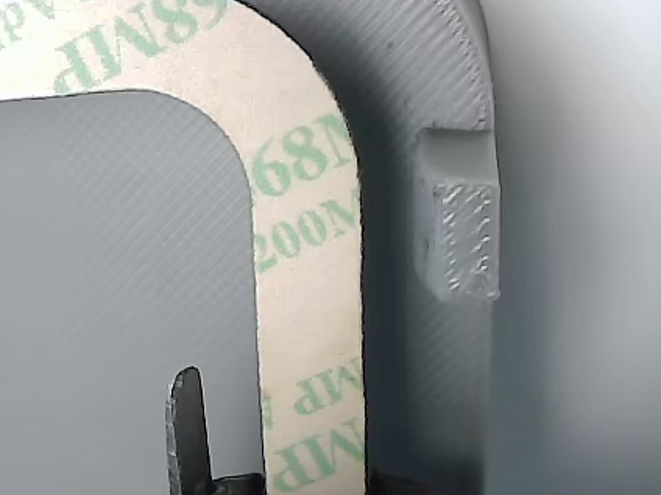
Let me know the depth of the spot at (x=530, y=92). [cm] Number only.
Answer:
16.6
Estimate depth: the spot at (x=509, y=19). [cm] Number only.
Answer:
16.3
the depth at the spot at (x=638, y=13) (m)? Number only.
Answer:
0.159
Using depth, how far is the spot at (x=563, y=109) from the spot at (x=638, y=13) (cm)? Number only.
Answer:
2.0
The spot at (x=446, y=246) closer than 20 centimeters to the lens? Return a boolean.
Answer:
True
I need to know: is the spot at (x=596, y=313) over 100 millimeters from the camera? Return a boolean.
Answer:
True
